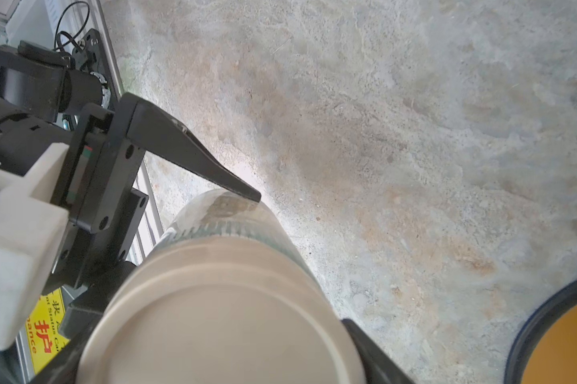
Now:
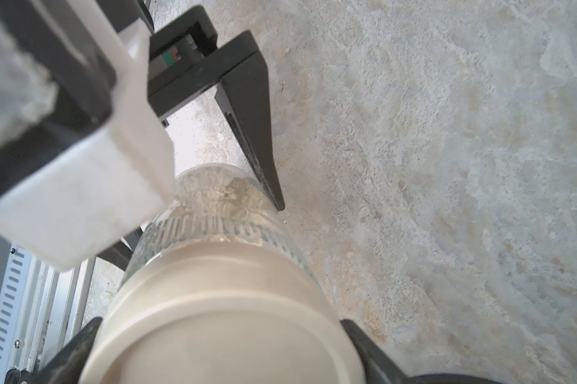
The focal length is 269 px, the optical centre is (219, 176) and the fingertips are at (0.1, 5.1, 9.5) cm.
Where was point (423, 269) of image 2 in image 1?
[487, 169]
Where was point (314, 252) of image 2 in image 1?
[361, 218]
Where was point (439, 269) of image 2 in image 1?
[504, 158]
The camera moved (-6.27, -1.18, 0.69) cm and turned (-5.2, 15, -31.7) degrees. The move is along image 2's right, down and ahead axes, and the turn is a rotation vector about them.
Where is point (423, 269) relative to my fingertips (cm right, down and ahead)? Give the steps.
Same point in image 1: (487, 169)
Lens distortion: small
With the camera's turn undone = (487, 169) rotated by (5.2, -15, 31.7) degrees = (352, 248)
Parallax in x = 352 - 423 = -71 px
Pixels from centre = 352 - 219 = 133 px
Depth = (focal length * move right - pixels from centre * move ahead) / parallax = (269 * (-6.27) - 133 * 0.69) / (-71) = (-1686.63 - 91.77) / (-71) = -1778.4 / (-71) = 25.0 cm
Right of the camera ≈ 19.0 cm
Down from the camera ≈ 8.1 cm
From the fingertips = (right, down, depth) - fingertips = (19.0, 8.1, 25.0) - (0.1, 5.1, 9.5) = (18.9, 3.0, 15.5) cm
Would closing now pinch that exact spot? no
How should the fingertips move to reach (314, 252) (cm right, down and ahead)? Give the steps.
Same point in image 1: (361, 218)
Lens distortion: small
With the camera's turn undone = (361, 218) rotated by (5.2, -15, 31.7) degrees = (250, 235)
Parallax in x = 250 - 314 = -64 px
Pixels from centre = 250 - 219 = 31 px
Depth = (focal length * move right - pixels from centre * move ahead) / parallax = (269 * (-6.27) - 31 * 0.69) / (-64) = (-1686.63 - 21.39) / (-64) = -1708.02 / (-64) = 26.7 cm
Right of the camera ≈ 9.4 cm
Down from the camera ≈ 7.0 cm
From the fingertips = (right, down, depth) - fingertips = (9.4, 7.0, 26.7) - (0.1, 5.1, 9.5) = (9.3, 1.9, 17.2) cm
Would closing now pinch that exact spot? no
